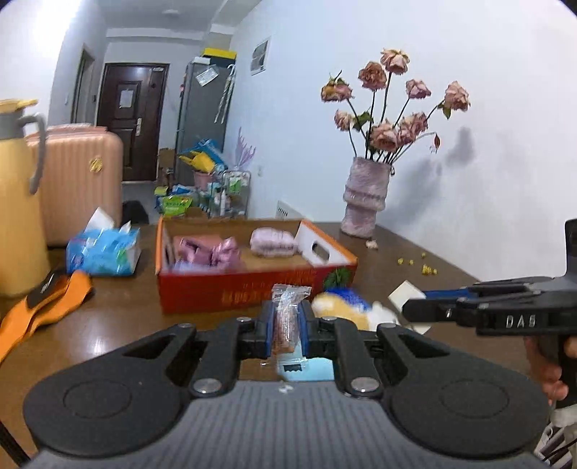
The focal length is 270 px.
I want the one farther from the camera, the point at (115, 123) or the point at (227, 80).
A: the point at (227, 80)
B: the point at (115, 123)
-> B
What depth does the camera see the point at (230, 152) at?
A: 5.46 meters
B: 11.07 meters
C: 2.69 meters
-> C
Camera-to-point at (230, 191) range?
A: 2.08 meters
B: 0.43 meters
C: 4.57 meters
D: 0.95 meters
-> A
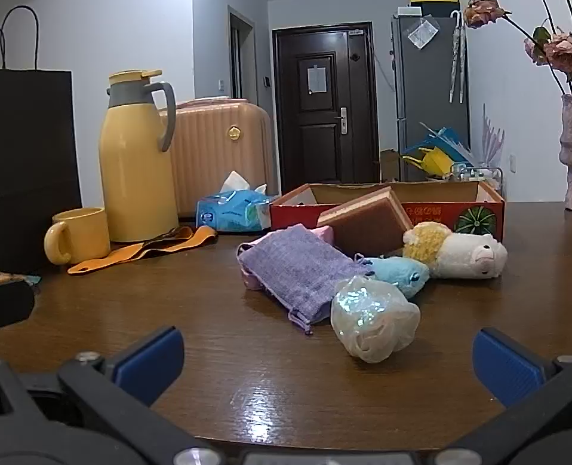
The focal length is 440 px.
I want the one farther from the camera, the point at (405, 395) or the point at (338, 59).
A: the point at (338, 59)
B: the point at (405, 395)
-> A
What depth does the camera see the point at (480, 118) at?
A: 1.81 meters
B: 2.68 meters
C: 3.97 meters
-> B
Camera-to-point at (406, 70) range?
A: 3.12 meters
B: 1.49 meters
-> A
